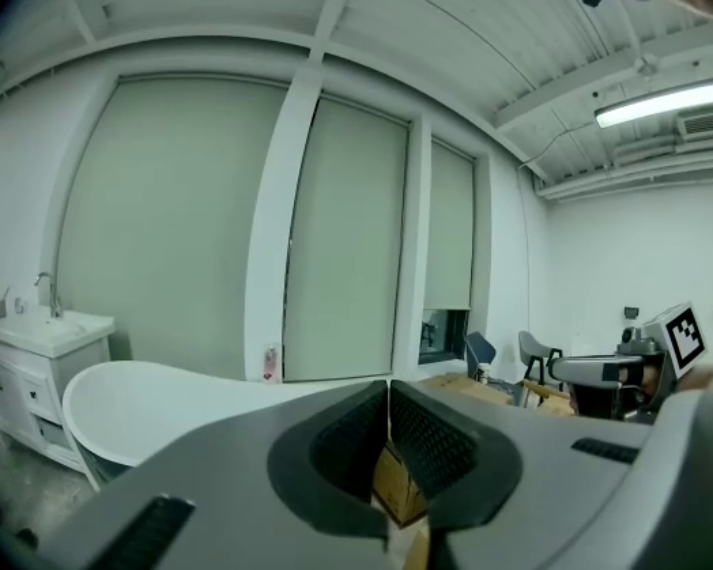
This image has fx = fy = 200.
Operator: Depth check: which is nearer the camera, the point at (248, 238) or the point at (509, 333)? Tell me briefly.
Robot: That's the point at (248, 238).
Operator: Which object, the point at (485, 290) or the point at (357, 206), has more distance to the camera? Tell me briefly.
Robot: The more distant is the point at (485, 290).
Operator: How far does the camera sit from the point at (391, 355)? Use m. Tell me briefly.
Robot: About 1.59 m.
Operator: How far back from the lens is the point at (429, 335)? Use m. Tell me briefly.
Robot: Depth: 1.95 m.
